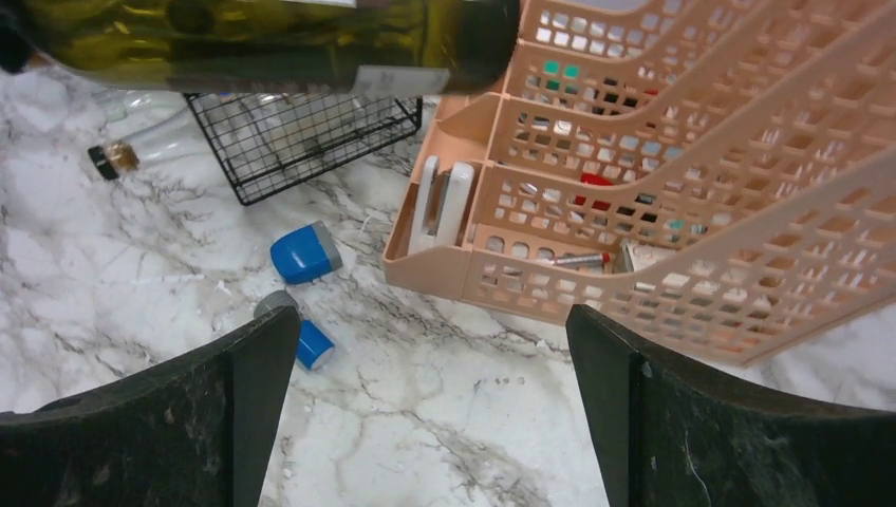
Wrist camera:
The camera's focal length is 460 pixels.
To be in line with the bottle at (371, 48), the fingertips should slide 31mm left.
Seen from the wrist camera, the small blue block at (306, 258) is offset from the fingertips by 114mm left.
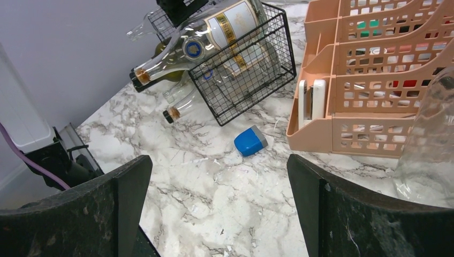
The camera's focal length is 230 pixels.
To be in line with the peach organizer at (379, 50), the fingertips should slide 260mm right.
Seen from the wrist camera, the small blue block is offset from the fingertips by 43mm right.
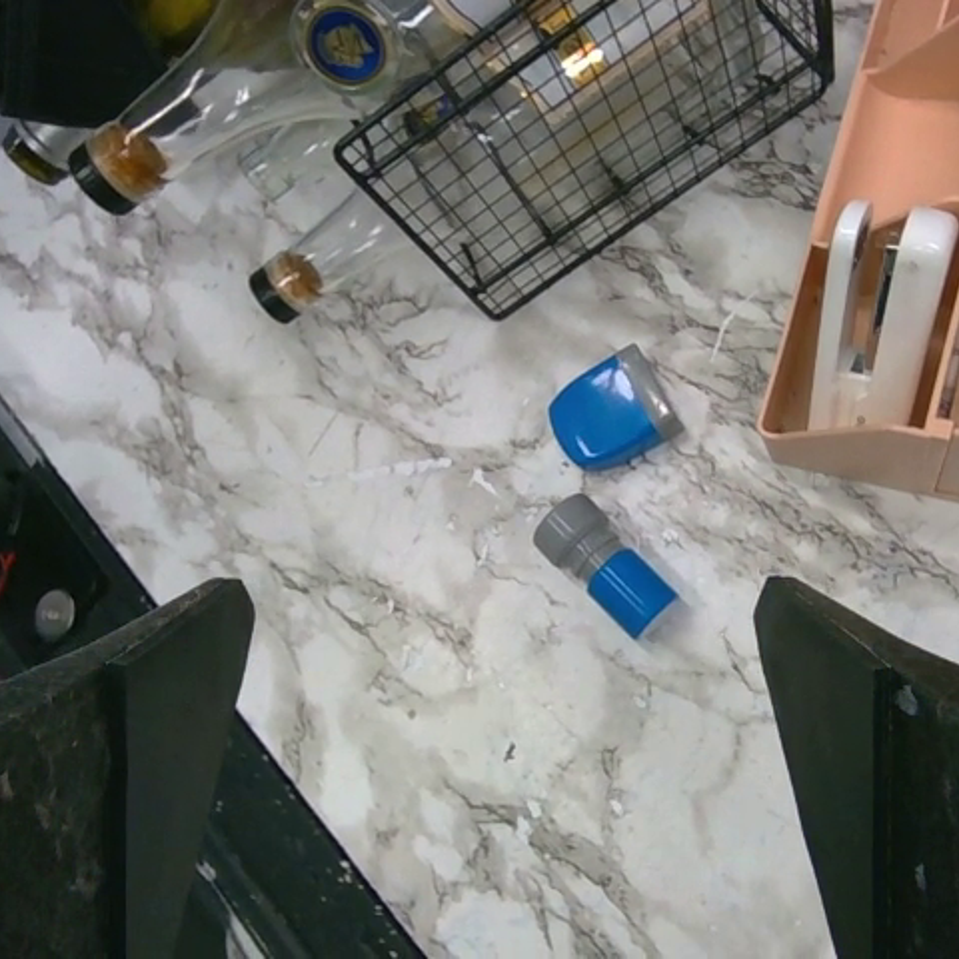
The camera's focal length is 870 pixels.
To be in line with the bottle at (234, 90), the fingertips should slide 107mm left.
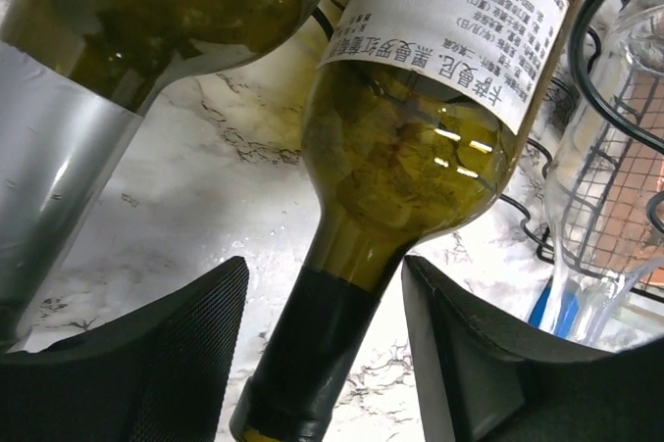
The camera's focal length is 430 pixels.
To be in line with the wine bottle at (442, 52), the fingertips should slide 34mm right.
